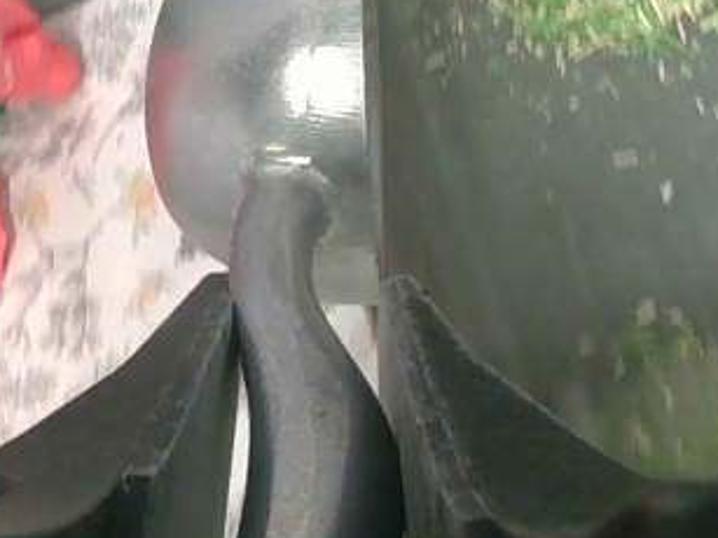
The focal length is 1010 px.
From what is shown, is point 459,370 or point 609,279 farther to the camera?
point 609,279

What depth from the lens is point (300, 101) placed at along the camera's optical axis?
15.2cm

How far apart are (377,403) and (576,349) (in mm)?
198

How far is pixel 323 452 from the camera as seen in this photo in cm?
10.8

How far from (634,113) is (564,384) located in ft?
0.346

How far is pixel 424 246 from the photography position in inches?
11.91

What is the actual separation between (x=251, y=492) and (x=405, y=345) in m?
0.023

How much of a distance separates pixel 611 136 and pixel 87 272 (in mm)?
220

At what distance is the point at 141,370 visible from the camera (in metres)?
0.104

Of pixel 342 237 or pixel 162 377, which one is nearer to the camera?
pixel 162 377

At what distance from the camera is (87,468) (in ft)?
0.260

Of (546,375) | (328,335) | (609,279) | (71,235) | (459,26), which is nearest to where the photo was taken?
(328,335)

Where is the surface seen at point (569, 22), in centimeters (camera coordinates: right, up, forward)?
(7.5, 8.9, 35.5)

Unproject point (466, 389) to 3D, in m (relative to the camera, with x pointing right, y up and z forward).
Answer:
(0.010, -0.012, 0.101)

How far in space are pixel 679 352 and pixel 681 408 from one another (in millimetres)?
22

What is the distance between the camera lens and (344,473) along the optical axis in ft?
0.350

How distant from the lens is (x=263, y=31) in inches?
6.07

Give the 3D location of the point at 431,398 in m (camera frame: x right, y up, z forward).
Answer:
(0.007, -0.012, 0.098)

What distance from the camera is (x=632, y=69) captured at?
0.347 meters

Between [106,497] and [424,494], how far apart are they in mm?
30

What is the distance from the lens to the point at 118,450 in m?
0.084

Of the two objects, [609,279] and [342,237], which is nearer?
[342,237]

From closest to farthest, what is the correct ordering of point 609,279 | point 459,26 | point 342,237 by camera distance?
point 342,237 < point 609,279 < point 459,26
